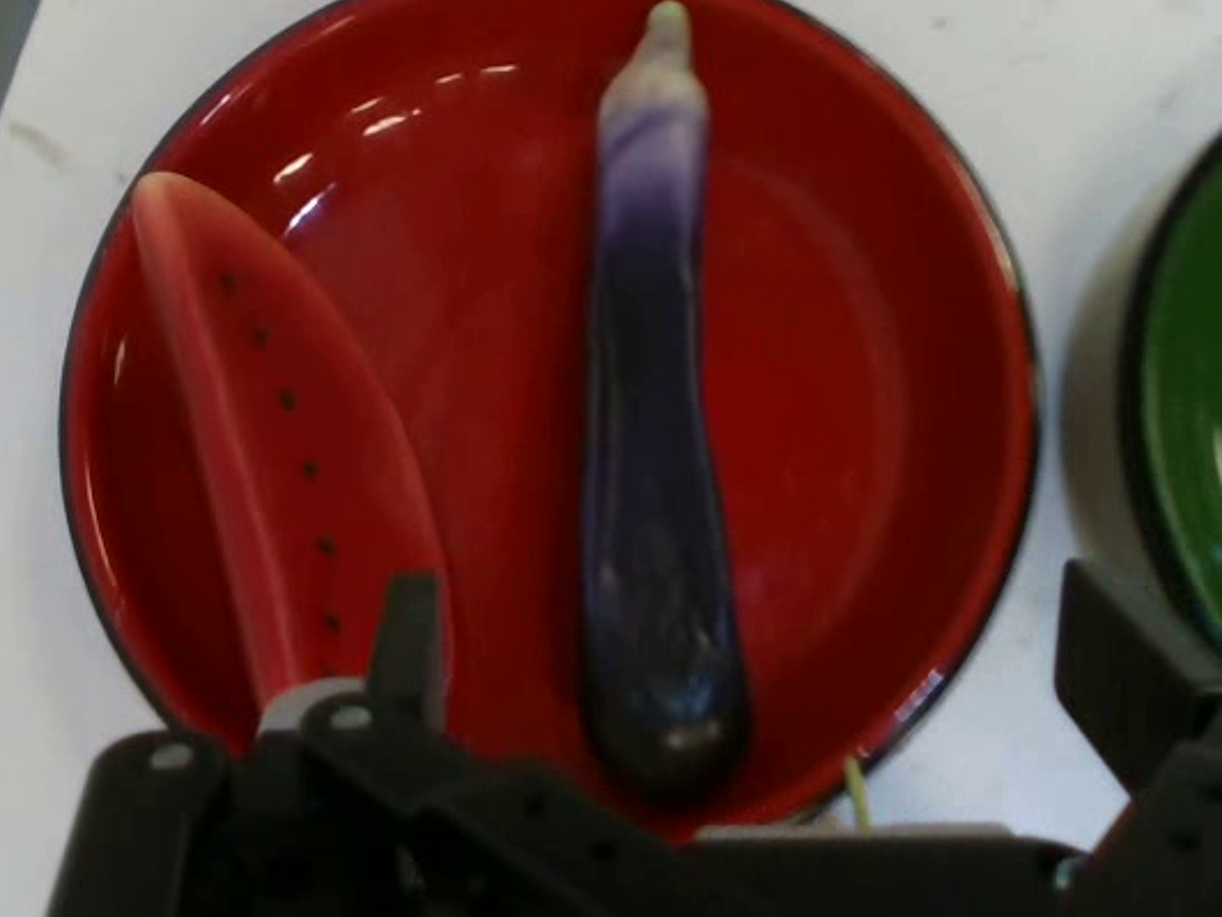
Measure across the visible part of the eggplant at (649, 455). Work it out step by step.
Physical span ≈ 18.4 cm
Opposite edges: (622, 70), (674, 799)
Span in the image = √((674 - 622)² + (799 - 70)²) = 731 px
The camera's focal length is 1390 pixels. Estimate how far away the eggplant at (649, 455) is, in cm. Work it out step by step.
Depth = focal length × physical span / span in the image = 1390 × 18.4 / 731 = 35.0 cm
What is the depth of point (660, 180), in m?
0.354
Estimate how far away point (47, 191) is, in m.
0.420
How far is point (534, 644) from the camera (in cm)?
35.4
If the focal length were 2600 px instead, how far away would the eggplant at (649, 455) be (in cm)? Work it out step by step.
Depth = focal length × physical span / span in the image = 2600 × 18.4 / 731 = 65.4 cm
